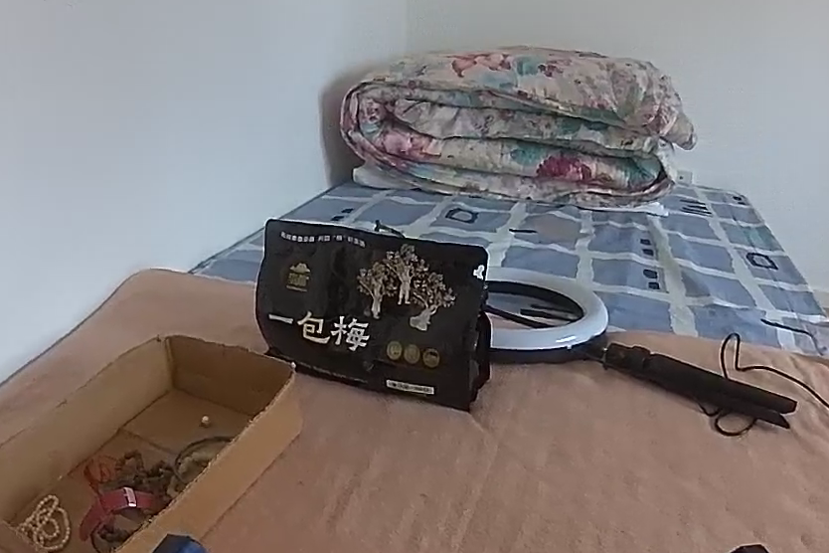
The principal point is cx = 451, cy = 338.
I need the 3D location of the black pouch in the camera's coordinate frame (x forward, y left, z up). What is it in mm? [573, 78, 47]
